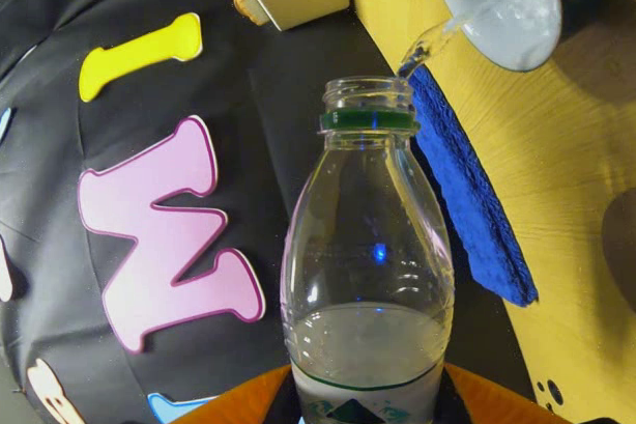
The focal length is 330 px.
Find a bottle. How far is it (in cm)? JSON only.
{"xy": [369, 267], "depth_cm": 9.5}
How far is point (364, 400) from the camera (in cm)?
9.5
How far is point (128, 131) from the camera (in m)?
0.444
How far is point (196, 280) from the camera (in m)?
0.405
